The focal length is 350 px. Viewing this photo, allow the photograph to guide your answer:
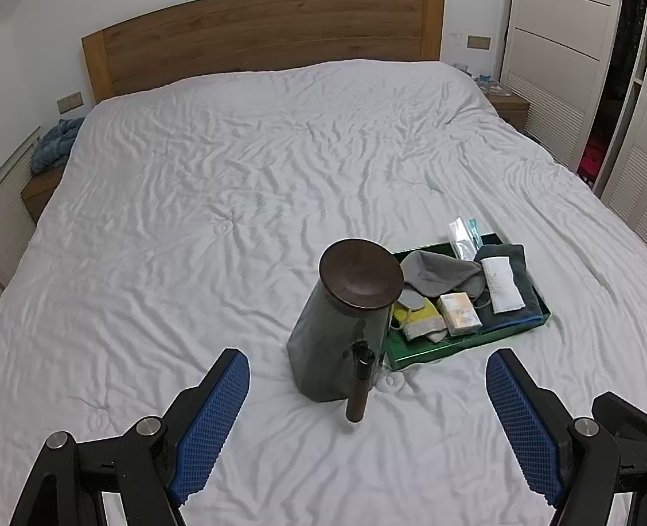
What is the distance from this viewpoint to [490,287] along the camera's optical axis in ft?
1.684

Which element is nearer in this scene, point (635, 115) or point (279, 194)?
point (279, 194)

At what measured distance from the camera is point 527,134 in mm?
1744

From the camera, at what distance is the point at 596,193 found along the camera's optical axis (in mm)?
1423

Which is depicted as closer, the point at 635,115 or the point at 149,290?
the point at 149,290

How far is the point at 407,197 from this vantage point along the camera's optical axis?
0.783 meters

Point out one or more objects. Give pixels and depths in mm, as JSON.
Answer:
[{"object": "open wardrobe", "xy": [626, 46], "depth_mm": 950}, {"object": "white bedsheet", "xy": [190, 195], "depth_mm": 807}]

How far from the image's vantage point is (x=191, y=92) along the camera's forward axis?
1219mm

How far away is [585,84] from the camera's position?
4.032ft

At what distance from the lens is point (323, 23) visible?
4.832 feet

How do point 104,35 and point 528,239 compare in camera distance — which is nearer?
point 528,239

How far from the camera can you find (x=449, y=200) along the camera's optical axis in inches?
30.15

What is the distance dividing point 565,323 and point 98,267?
2.923 ft

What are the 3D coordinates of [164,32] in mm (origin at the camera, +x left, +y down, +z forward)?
(814, -1113, 1345)

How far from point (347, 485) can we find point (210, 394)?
350 millimetres

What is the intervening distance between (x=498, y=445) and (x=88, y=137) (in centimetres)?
154.2

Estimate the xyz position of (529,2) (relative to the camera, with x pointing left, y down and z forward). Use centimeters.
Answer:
(-110.9, -148.6, 134.4)

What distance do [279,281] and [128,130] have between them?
3.155 feet
